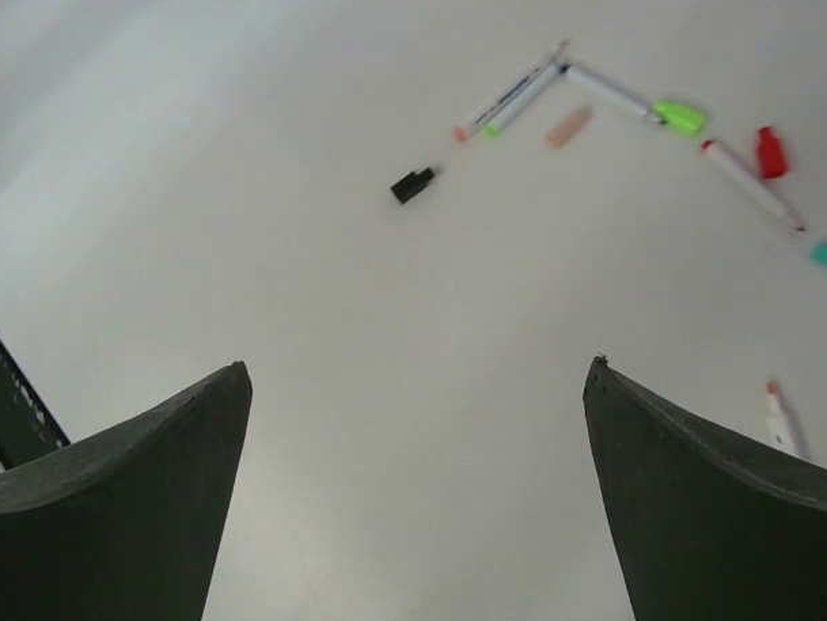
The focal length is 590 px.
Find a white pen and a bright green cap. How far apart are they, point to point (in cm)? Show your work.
White pen: pixel (720, 155), depth ≈ 39.2 cm
Bright green cap: pixel (683, 118), depth ≈ 40.3 cm
Difference in the image plane ≈ 3.5 cm
Depth difference = 40.3 - 39.2 = 1.1 cm
Straight-line distance = sqrt(difference in the image plane^2 + depth difference^2) = sqrt(3.5^2 + 1.1^2) = 3.7 cm
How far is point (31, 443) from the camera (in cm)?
45.5
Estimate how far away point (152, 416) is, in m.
0.107
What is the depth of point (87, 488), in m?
0.077
